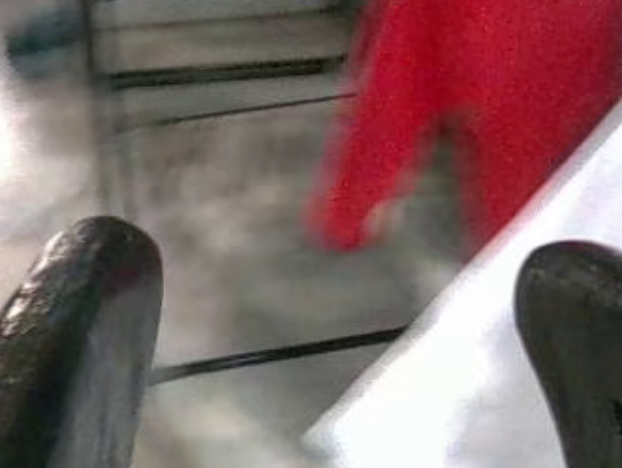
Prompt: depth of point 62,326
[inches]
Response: 2.7 in

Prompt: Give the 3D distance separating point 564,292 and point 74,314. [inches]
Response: 2.2 in

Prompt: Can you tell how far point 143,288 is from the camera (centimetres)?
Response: 9.2 cm

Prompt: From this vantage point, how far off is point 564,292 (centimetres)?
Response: 9.2 cm

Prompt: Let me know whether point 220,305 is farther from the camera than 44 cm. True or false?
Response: true

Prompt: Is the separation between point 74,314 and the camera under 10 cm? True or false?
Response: true

